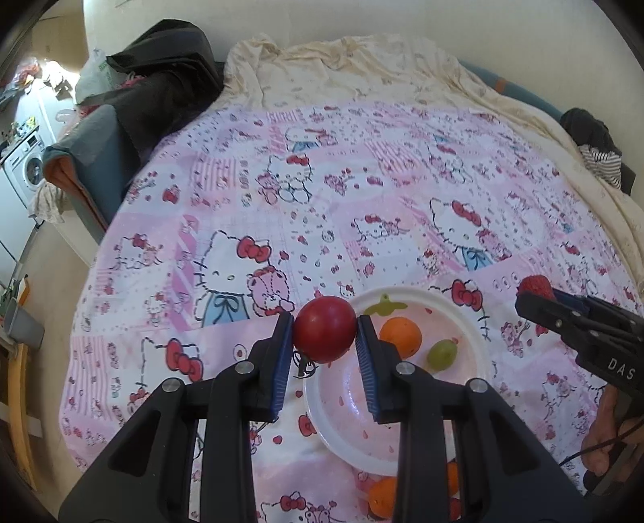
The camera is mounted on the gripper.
How far does point (351, 402) lie from the point of view of this shot (inches)? Number only.
Answer: 8.3
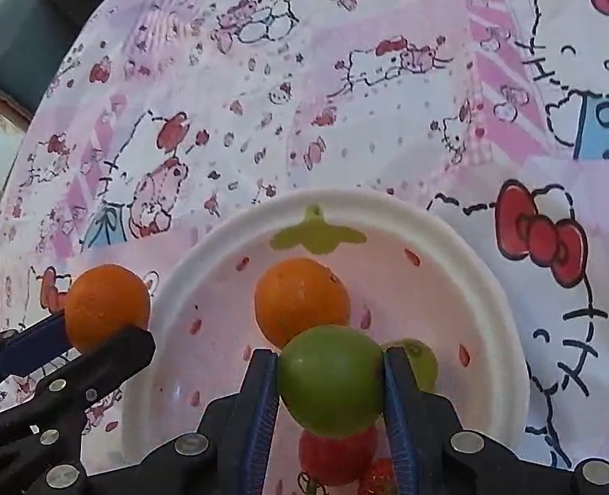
How far does point (178, 123) lie from the point of view of this shot (inches)? Number only.
Answer: 12.8
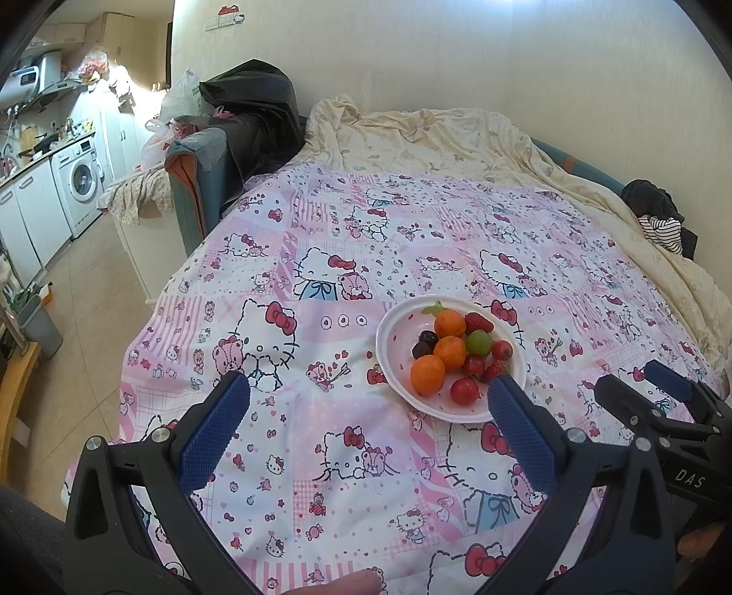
How far does point (461, 222) lie from the point of view of this shot (inches)? Number only.
Answer: 23.9
